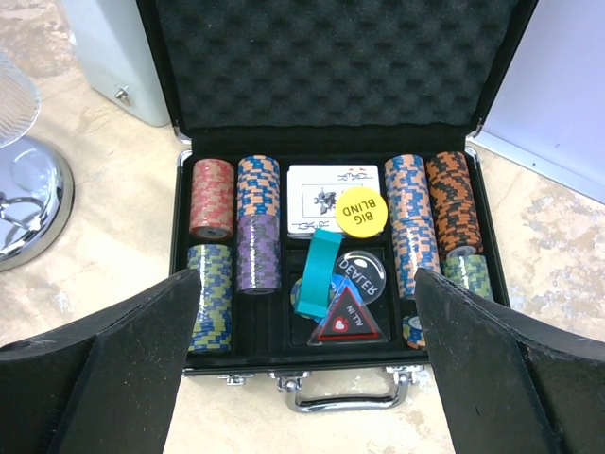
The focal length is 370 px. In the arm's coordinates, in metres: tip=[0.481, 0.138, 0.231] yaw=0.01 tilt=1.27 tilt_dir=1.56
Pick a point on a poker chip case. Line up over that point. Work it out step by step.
Poker chip case: pixel (375, 71)
Where the gripper would land: (298, 336)
Gap right in the picture ~ 0.065 m
Gap up in the picture ~ 0.217 m
Picture right, in the arm's axes = (cos(yaw), sin(yaw)) = (cos(0.01), sin(0.01)) = (1.000, 0.010)
Picture up, in the arm's axes = (-sin(yaw), cos(yaw)) = (-0.010, 1.000)
Move = gap right * picture right + gap up * picture up = 0.065 * (1.000, 0.010) + 0.217 * (-0.010, 1.000) = (0.063, 0.218) m
Goal = tip + move = (0.481, 0.138) + (0.063, 0.218) = (0.544, 0.356) m
Distance to move = sqrt(0.063**2 + 0.218**2) = 0.227 m
Lined up before moving (within 0.02 m)? 0.227 >= 0.02, so no
